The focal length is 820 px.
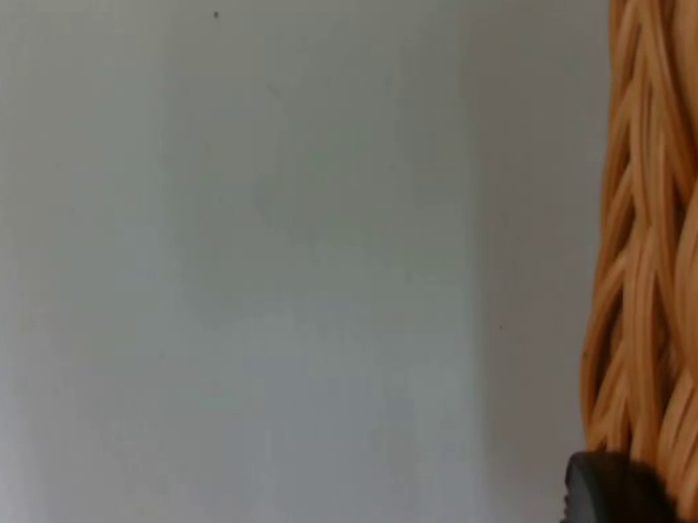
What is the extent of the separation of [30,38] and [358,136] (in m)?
0.083

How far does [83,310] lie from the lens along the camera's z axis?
0.644 feet

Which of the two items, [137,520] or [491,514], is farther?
[491,514]

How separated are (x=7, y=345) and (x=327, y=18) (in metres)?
0.113

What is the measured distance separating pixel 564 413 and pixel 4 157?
0.178 meters

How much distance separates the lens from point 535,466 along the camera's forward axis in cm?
25.7

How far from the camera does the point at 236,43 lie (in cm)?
20.5

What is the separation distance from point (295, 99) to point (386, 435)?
97 millimetres

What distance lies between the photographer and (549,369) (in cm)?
25.5

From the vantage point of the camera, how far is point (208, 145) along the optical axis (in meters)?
0.205

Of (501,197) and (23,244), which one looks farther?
(501,197)

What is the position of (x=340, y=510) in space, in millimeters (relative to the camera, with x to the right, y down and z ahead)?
(-2, 70, 230)

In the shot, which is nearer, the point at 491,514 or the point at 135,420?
the point at 135,420

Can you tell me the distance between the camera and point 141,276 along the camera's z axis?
201mm

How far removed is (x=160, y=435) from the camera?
0.679 ft

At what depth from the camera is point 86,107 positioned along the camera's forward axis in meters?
0.192

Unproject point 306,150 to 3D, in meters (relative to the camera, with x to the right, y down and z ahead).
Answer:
(-0.011, -0.029, 0.215)

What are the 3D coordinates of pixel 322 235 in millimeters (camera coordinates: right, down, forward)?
(-7, -7, 220)

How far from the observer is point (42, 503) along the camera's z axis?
0.197 m

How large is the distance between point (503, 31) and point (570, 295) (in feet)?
0.267

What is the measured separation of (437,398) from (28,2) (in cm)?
14.8
